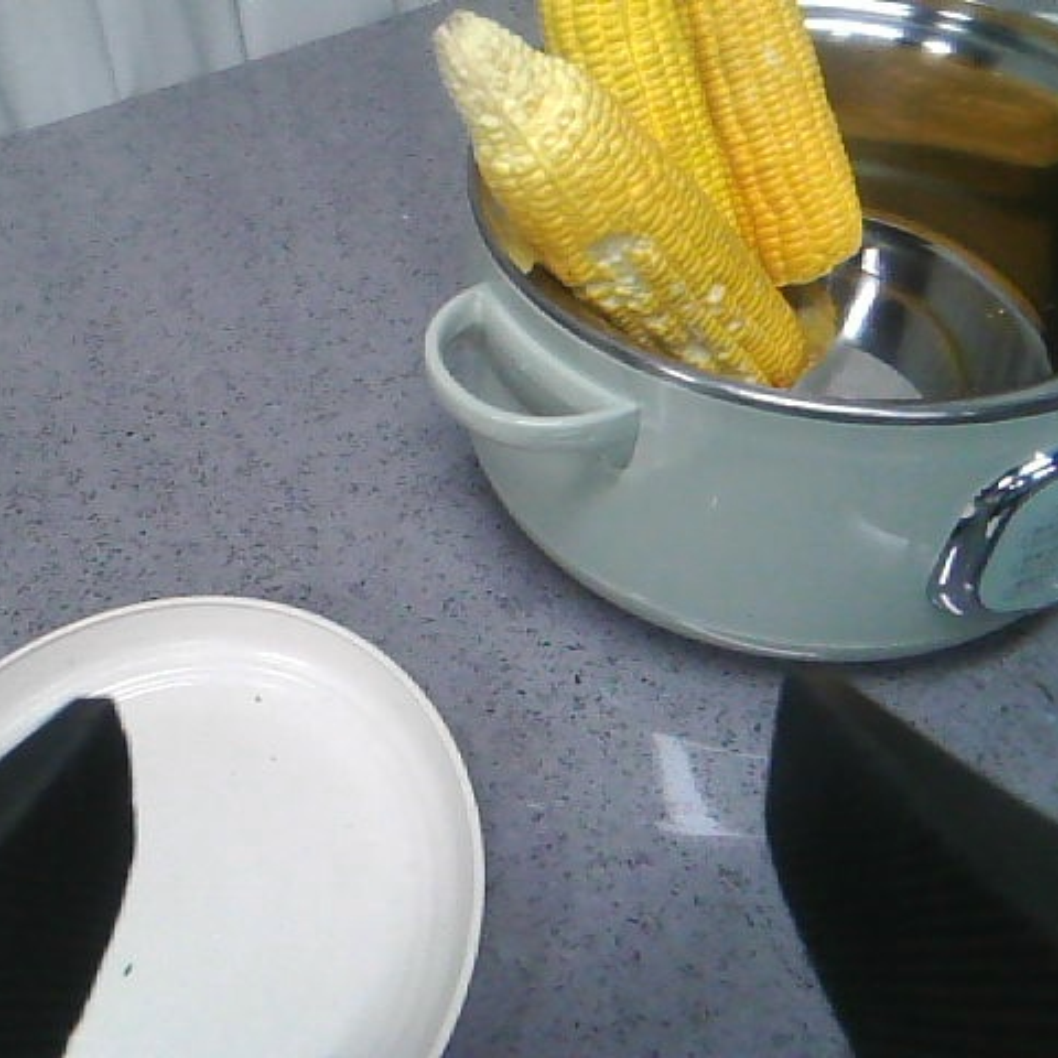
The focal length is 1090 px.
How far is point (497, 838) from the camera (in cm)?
35.3
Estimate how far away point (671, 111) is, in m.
0.375
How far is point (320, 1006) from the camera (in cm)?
31.6
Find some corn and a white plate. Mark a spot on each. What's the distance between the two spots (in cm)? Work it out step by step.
Corn: at (618, 221), depth ≈ 30.7 cm
White plate: at (300, 915), depth ≈ 33.4 cm
Gap across the image ≈ 22.5 cm
Depth gap = 33.4 - 30.7 = 2.7 cm
Straight-line distance = √(gap across the image² + depth gap²) = √(22.5² + 2.7²) = 22.7 cm
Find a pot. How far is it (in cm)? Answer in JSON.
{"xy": [785, 523], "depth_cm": 31.3}
